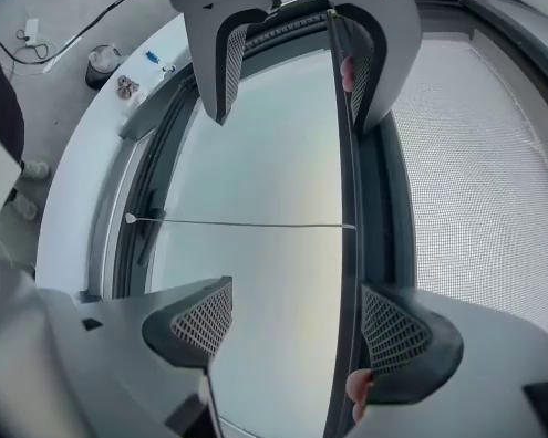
<question>camera to the spot at x=413, y=301 distance pls
Give it in inches.</question>
<answer>About 2.3 inches.</answer>
<question>Give the depth of the spot at x=249, y=149 relative to the camera. Give it in inches.</question>
<answer>The camera is 10.9 inches from the spot at x=249, y=149.</answer>
<question>How much distance separates the camera from the spot at x=290, y=315? Give it in inches.</question>
<answer>I'd estimate 7.4 inches.</answer>
<question>depth of the spot at x=208, y=160
Give it in inches.</question>
<answer>The spot at x=208, y=160 sits about 13.0 inches away.</answer>
<question>Tell me the distance from the camera to the spot at x=358, y=83. Give it in inches.</question>
<answer>Close to 3.0 inches.</answer>
<question>whats closer to the camera the spot at x=246, y=258 or the spot at x=386, y=121</question>
<answer>Should be the spot at x=386, y=121.</answer>
<question>Can you estimate how far the spot at x=413, y=301 is from the spot at x=249, y=149? Give it in inches.</question>
<answer>About 11.5 inches, straight-line.</answer>
<question>I need the actual distance from the spot at x=290, y=315 to the spot at x=358, y=83, not the on-screen one. Give it in inches.</question>
<answer>They're about 9.1 inches apart.</answer>
